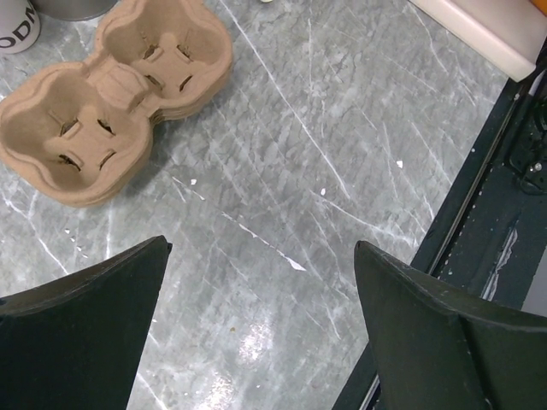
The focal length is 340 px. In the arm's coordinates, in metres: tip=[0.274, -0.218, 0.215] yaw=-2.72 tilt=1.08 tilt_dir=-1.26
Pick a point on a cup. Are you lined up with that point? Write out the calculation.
Cup: at (20, 23)
Spot straight below the gripper: (227, 259)
Error right in the picture ≈ -0.200 m
Error up in the picture ≈ 0.208 m
Picture right, in the arm's axes = (cos(yaw), sin(yaw)) = (cos(-2.72), sin(-2.72)) = (-0.912, -0.409)
Picture up, in the arm's axes = (-sin(yaw), cos(yaw)) = (0.409, -0.912)
Move = error right · picture right + error up · picture up = -0.200 · (-0.912, -0.409) + 0.208 · (0.409, -0.912) = (0.267, -0.108) m
Goal = tip + move = (0.274, -0.218) + (0.267, -0.108) = (0.541, -0.326) m
Length of the move = √(0.267² + (-0.108)²) = 0.288 m
Lined up (within 0.02 m)? 0.288 ≥ 0.02, so no
